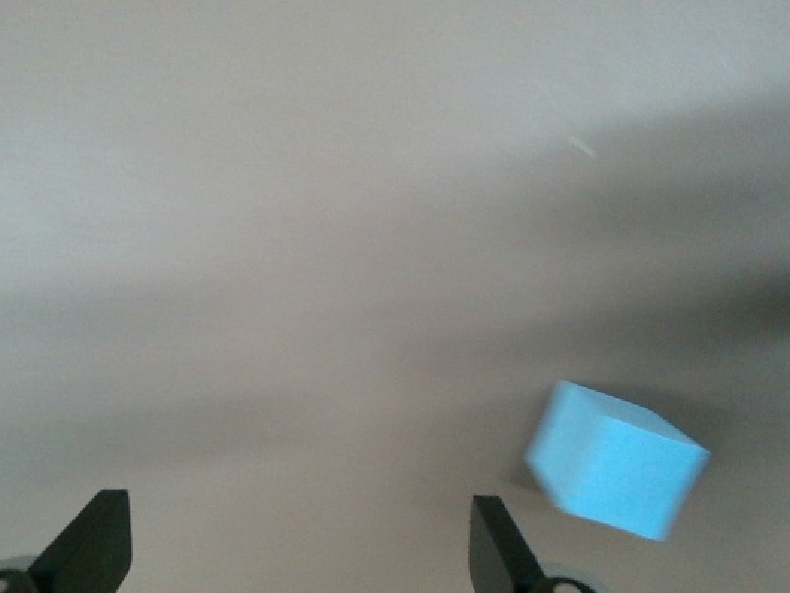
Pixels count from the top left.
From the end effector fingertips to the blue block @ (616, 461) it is eight inches.
